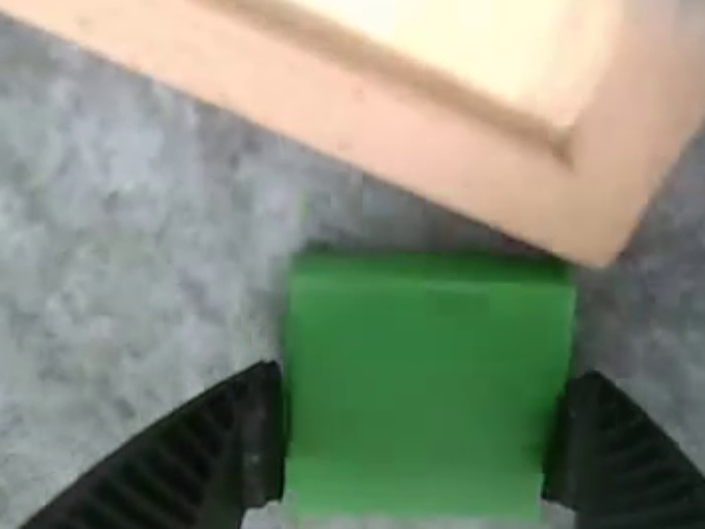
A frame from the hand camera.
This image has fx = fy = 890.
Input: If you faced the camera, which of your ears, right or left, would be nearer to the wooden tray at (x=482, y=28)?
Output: Left
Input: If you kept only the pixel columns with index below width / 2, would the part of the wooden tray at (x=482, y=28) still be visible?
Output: No
